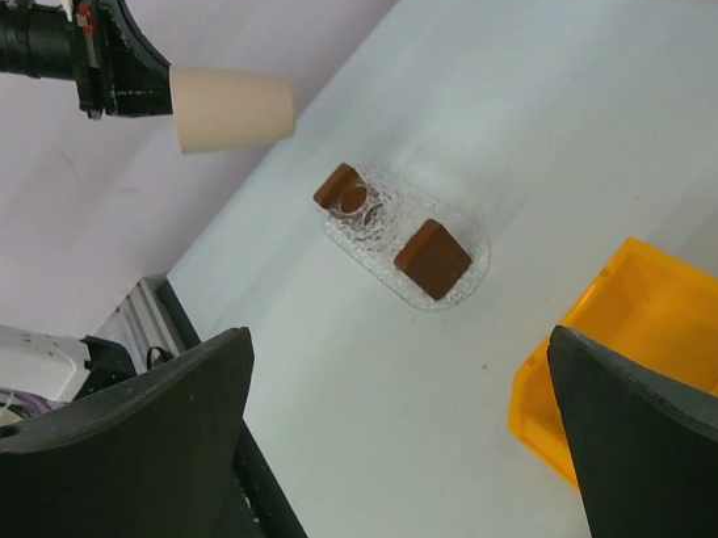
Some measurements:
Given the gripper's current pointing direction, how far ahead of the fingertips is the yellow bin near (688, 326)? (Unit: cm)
15.0 cm
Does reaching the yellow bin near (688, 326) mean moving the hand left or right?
Right
